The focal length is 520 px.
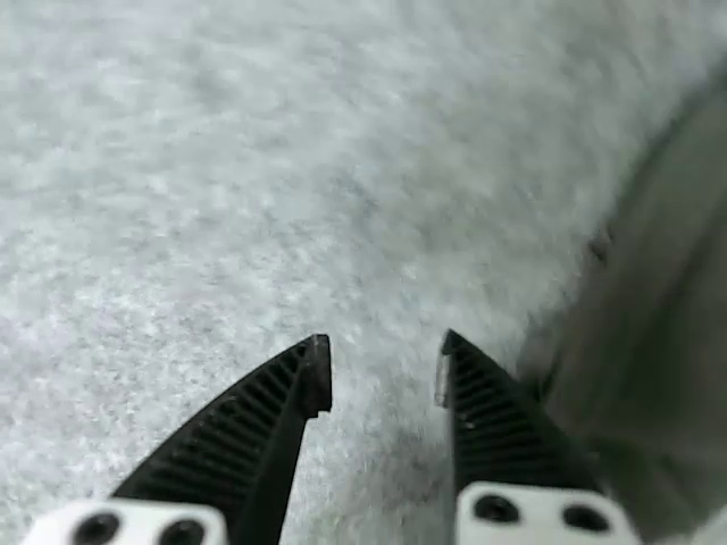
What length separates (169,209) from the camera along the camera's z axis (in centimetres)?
15.6

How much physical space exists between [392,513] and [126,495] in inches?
4.80

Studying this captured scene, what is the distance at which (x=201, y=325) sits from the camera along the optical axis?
16.4cm

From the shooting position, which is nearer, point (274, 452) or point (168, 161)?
point (274, 452)

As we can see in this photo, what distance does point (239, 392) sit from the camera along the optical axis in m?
0.106

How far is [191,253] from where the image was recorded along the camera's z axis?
6.25 inches

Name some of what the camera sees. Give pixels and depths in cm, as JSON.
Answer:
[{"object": "grey felt bench", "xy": [251, 170], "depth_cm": 15.3}, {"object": "olive shirt", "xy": [663, 341], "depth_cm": 14.0}]

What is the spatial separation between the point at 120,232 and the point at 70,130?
32 mm

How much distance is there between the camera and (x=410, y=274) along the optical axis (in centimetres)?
16.0

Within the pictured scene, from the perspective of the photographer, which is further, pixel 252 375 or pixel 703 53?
pixel 703 53

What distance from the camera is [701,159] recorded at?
144 millimetres

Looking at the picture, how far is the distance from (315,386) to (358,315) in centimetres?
4.6

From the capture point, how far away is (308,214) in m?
0.155

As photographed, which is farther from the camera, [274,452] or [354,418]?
[354,418]

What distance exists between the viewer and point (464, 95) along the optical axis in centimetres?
14.7

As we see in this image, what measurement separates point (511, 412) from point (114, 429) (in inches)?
5.31

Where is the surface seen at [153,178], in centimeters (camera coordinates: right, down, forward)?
(-5.8, -2.6, 15.4)

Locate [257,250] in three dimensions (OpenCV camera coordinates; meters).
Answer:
(-0.029, -0.005, 0.158)
